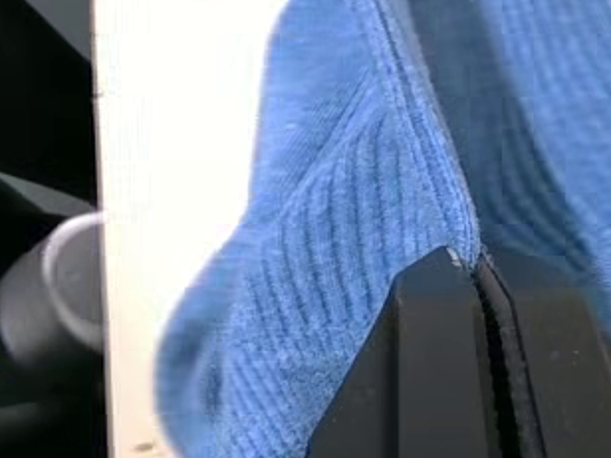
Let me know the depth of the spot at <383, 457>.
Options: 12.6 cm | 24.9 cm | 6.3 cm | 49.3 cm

6.3 cm

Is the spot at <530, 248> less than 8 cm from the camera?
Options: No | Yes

No

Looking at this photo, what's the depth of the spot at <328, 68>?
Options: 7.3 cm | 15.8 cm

15.8 cm

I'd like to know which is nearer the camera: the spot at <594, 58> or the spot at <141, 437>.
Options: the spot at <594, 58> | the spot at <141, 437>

the spot at <594, 58>

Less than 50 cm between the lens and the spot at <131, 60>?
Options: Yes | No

Yes

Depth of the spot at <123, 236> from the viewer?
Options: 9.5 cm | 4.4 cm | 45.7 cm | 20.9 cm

20.9 cm

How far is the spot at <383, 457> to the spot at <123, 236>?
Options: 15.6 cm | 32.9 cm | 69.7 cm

15.6 cm

